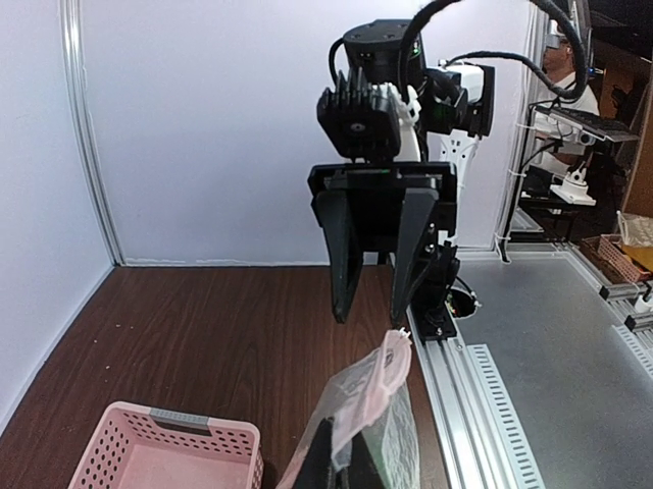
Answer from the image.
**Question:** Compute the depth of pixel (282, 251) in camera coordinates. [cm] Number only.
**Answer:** 82.1

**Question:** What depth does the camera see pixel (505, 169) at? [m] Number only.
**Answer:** 0.725

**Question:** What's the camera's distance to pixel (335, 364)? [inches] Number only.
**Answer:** 21.0

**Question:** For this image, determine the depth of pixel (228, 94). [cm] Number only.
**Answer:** 63.6

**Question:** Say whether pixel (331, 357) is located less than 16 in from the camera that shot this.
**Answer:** no

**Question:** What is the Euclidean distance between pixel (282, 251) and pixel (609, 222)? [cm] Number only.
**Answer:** 311.3

